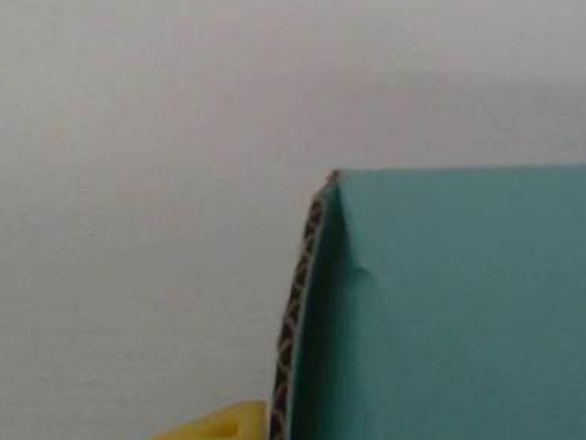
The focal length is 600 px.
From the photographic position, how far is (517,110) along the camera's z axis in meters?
0.181

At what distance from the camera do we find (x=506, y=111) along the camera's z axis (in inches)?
7.07

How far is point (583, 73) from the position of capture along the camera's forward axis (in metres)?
0.190

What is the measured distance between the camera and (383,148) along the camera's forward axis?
0.168m

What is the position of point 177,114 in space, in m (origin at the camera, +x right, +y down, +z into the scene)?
(-0.031, -0.028, 0.161)

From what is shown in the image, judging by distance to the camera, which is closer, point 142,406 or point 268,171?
point 142,406

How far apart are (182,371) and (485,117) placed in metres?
0.111

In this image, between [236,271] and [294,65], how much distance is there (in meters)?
0.063

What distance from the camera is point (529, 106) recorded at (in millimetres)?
182

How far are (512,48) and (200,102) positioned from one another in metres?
0.098

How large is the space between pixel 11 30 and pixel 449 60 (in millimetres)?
126

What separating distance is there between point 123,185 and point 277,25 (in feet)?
0.218

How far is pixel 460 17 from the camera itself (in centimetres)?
18.8

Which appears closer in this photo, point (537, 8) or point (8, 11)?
point (8, 11)

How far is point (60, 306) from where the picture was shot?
139 millimetres

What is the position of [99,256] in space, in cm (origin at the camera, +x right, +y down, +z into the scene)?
(-4.7, 0.9, 14.4)

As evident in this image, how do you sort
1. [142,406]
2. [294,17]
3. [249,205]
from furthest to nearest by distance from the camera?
[294,17]
[249,205]
[142,406]

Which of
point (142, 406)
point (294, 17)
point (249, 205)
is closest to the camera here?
point (142, 406)

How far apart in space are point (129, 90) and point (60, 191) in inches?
1.33

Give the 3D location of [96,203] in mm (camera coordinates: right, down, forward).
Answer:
(-49, -4, 148)

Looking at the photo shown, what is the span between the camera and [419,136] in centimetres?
17.2

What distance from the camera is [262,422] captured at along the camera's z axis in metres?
0.084

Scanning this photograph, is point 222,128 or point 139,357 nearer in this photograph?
point 139,357
